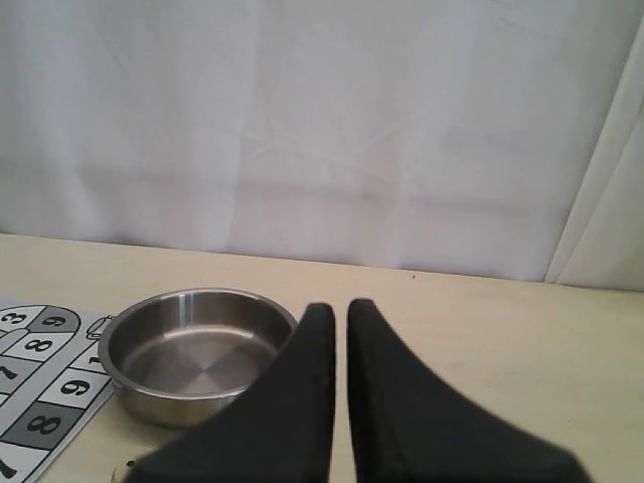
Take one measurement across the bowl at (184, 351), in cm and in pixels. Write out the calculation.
True size ≈ 17.3 cm
Edges: (117, 393), (271, 301)
Size in the image = √((271 − 117)² + (393 − 301)²) = 179 px
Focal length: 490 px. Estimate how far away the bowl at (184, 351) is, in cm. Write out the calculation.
Distance from the camera = focal length × true size ÷ size in the image = 490 × 17.3 ÷ 179 = 47.4 cm
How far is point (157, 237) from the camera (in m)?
0.74
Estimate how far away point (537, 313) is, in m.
0.65
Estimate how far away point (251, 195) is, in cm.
70.8
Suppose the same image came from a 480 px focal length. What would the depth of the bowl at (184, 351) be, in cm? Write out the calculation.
Distance from the camera = focal length × true size ÷ size in the image = 480 × 17.3 ÷ 179 = 46.4 cm
